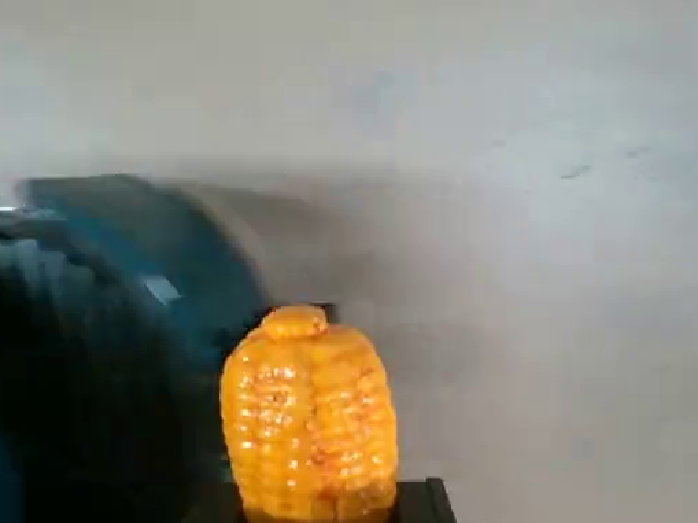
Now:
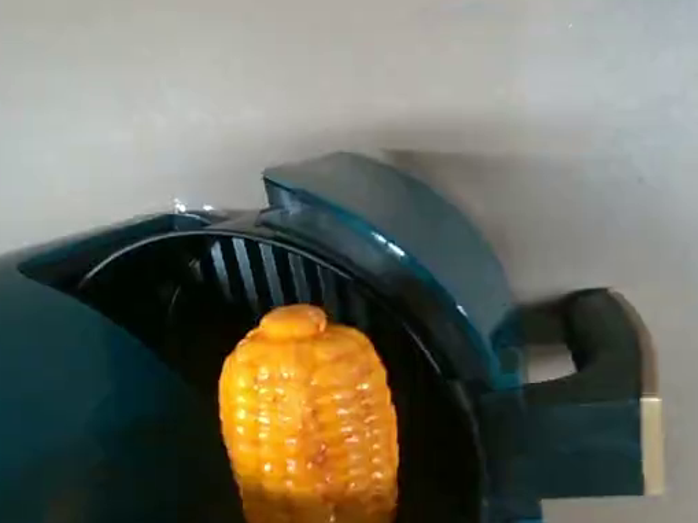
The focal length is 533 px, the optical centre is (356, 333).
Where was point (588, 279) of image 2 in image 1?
[326, 297]
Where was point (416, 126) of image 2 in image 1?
[194, 163]
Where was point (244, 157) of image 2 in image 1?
[45, 169]
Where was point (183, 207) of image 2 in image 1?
out of view
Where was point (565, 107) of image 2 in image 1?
[307, 164]
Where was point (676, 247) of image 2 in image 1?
[387, 277]
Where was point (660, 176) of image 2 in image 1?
[373, 223]
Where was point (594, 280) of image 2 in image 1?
[331, 298]
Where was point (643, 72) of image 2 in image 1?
[359, 146]
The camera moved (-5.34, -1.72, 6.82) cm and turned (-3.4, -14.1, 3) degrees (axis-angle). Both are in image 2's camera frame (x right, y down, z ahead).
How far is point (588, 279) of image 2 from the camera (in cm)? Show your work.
In image 1: (326, 297)
Lens distortion: small
With the camera's turn undone = (326, 297) rotated by (3.4, 14.1, -3) degrees = (456, 262)
Parallax in x = 456 − 588 = -132 px
Pixels from centre = 456 − 356 = 100 px
Depth = (focal length × move right − pixels from centre × move ahead) ÷ parallax = (533 × (-5.34) − 100 × 6.82) ÷ (-132) = (-2846.22 − 682) ÷ (-132) = -3528.22 ÷ (-132) = 26.7 cm
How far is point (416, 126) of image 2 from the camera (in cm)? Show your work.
In image 1: (194, 163)
Lens distortion: small
With the camera's turn undone = (194, 163) rotated by (3.4, 14.1, -3) degrees = (319, 141)
Parallax in x = 319 − 416 = -97 px
Pixels from centre = 319 − 356 = -37 px
Depth = (focal length × move right − pixels from centre × move ahead) ÷ parallax = (533 × (-5.34) − (-37) × 6.82) ÷ (-97) = (-2846.22 − (-252.34)) ÷ (-97) = -2593.88 ÷ (-97) = 26.7 cm
